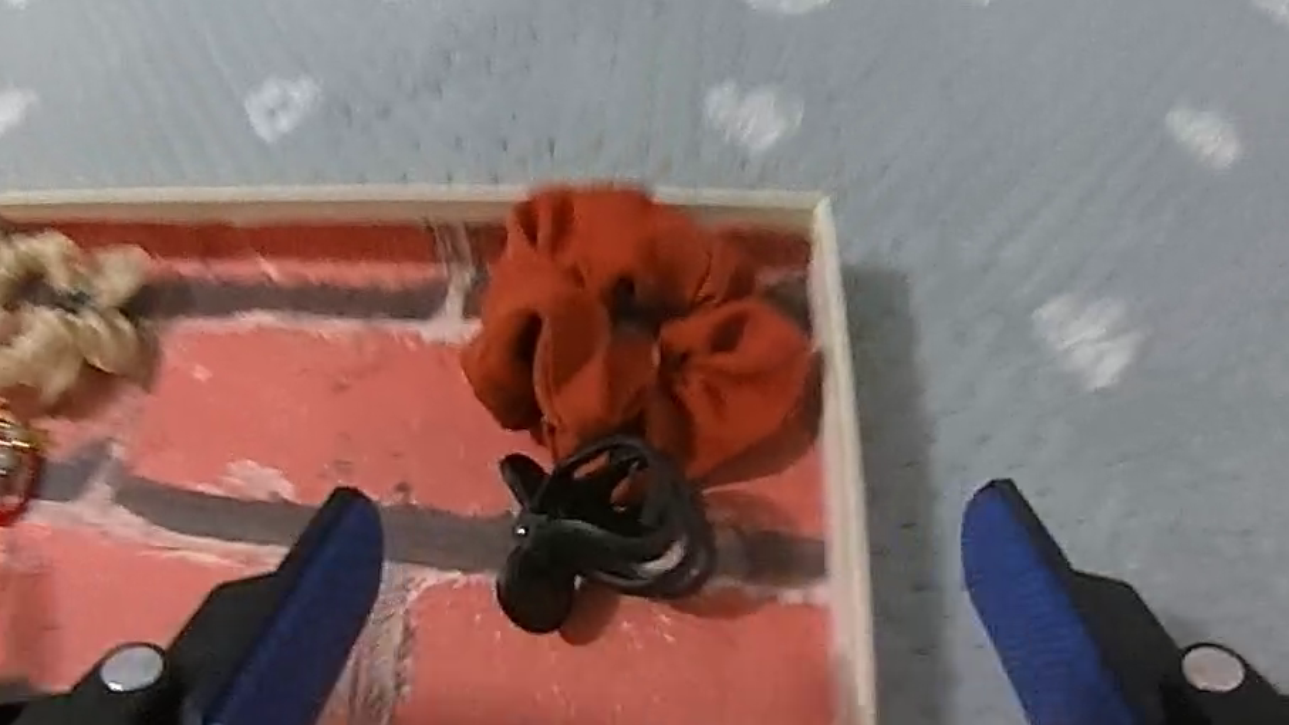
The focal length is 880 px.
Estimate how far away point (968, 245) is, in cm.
29.9
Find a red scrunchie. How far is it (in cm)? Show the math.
Pixel: (621, 314)
Opposite edges: (487, 285), (805, 397)
Span in the image = sqrt((805 - 487)^2 + (397 - 285)^2) = 337 px
Physical span: about 9.1 cm
Distance from the camera = focal length * physical span / span in the image = 880 * 9.1 / 337 = 23.8 cm
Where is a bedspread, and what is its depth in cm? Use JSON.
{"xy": [1237, 232], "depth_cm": 29.7}
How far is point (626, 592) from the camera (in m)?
0.211
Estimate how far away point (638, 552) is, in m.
0.192
